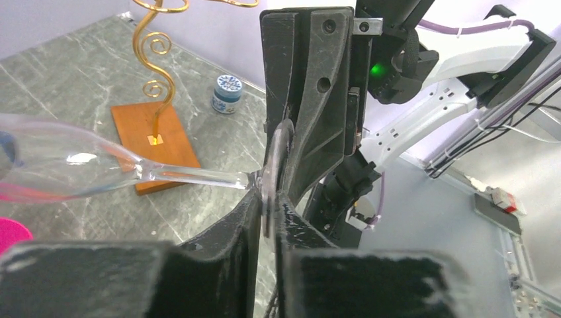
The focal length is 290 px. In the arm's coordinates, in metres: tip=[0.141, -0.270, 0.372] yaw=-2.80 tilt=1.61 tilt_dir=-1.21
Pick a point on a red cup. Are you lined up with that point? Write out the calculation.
Red cup: pixel (14, 232)
Going straight down, the gripper lands at: (268, 194)
Error right in the picture: about -0.205 m
Error up in the picture: about 0.045 m (measured in the arm's xy plane; from this camera angle, the point appears below the landing spot)
Picture right, in the arm's axes = (cos(yaw), sin(yaw)) = (cos(-2.80), sin(-2.80)) = (-0.942, -0.335)
Picture up, in the arm's axes = (-sin(yaw), cos(yaw)) = (0.335, -0.942)
Move = error right * picture right + error up * picture up = -0.205 * (-0.942, -0.335) + 0.045 * (0.335, -0.942) = (0.208, 0.026) m
New position = tip + move = (0.141, -0.270) + (0.208, 0.026) = (0.349, -0.244) m
Length of the move = sqrt(0.208^2 + 0.026^2) = 0.210 m
Lined up (within 0.02 m)? 0.210 >= 0.02, so no
